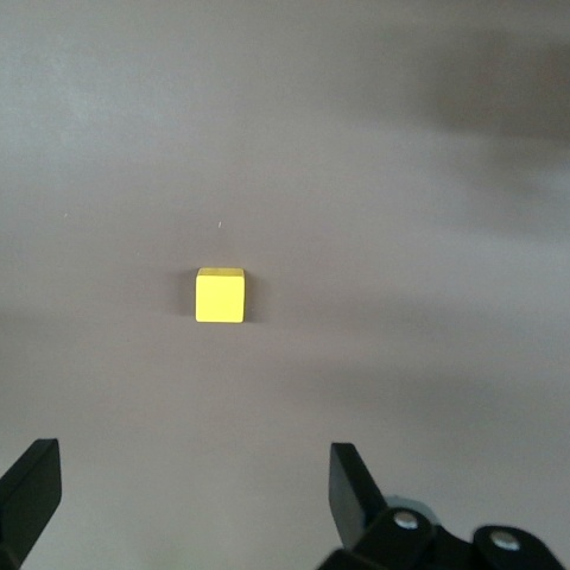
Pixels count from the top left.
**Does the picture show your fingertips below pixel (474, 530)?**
no

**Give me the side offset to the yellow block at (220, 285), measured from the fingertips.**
right: 4 millimetres

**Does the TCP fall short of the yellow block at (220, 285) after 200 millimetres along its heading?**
yes

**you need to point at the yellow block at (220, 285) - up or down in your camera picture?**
up

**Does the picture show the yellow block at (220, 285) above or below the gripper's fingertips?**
above

